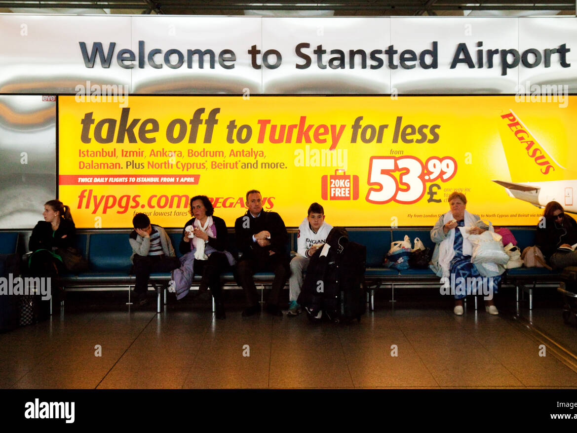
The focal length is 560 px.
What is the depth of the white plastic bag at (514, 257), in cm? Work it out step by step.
Edge pixels: (510, 242), (510, 269)
True span ≈ 32.9 cm
Span in the image = 269 - 242 = 27 px
Depth = focal length * true span / span in the image = 560 * 32.9 / 27 = 682.4 cm
